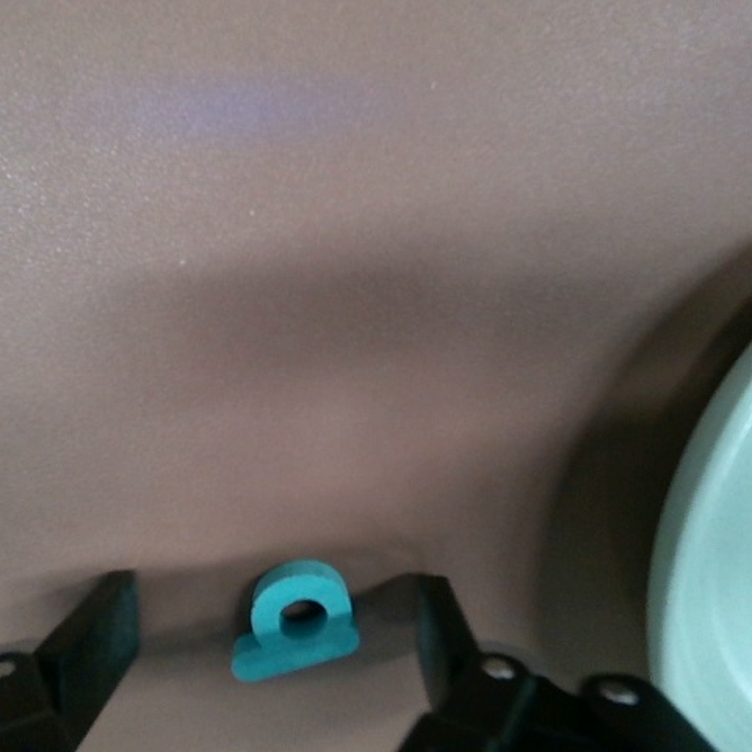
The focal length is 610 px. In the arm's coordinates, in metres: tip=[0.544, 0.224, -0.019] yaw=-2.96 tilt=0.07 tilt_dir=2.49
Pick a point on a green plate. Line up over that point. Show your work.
Green plate: pixel (733, 586)
Spot straight below the gripper: (281, 599)
Offset right in the picture ≈ 0.113 m
Offset up in the picture ≈ 0.008 m
Picture right, in the arm's axes = (cos(yaw), sin(yaw)) = (cos(-2.96), sin(-2.96)) = (-0.984, -0.181)
Picture up, in the arm's axes = (-sin(yaw), cos(yaw)) = (0.181, -0.984)
Move = offset right · picture right + offset up · picture up = 0.113 · (-0.984, -0.181) + 0.008 · (0.181, -0.984) = (-0.110, -0.028) m
Target = tip + move = (0.544, 0.224) + (-0.110, -0.028) = (0.434, 0.196) m
Distance to move = √((-0.110)² + (-0.028)²) = 0.114 m
Already lined up (within 0.02 m)? 0.114 ≥ 0.02, so no
